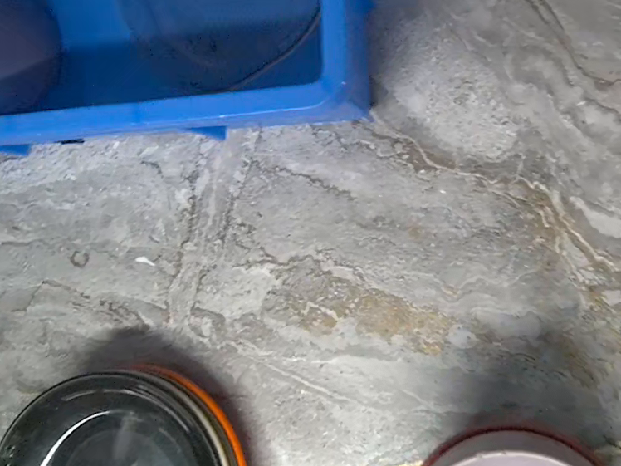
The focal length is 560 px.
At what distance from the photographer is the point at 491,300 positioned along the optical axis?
32.0 centimetres

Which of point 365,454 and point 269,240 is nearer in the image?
point 365,454

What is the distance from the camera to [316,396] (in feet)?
1.186

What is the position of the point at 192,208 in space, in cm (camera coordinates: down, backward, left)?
(-1.7, -39.4, 7.5)

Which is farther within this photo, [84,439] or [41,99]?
[41,99]

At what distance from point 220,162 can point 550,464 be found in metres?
0.263

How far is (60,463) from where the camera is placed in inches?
15.53

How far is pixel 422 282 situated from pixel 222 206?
14.1 centimetres

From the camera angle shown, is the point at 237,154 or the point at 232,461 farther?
the point at 237,154

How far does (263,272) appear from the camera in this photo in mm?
375

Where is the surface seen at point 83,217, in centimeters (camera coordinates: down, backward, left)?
(-1.2, -42.5, 15.2)

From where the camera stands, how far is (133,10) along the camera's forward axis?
1.325 ft

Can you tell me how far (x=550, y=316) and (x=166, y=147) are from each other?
0.271m

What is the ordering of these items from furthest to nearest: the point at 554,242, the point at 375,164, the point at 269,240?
the point at 269,240
the point at 375,164
the point at 554,242

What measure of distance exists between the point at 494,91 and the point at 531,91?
0.073 ft

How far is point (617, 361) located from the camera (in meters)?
0.293

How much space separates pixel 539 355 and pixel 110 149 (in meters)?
0.313

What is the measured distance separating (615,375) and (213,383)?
250 millimetres

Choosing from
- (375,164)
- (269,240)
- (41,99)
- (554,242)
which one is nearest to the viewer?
(554,242)

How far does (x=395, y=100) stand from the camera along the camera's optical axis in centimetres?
34.1

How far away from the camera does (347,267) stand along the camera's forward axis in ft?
1.161

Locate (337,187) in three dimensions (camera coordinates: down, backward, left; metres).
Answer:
(-0.028, -0.356, -0.019)

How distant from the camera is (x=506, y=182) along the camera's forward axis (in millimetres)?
316
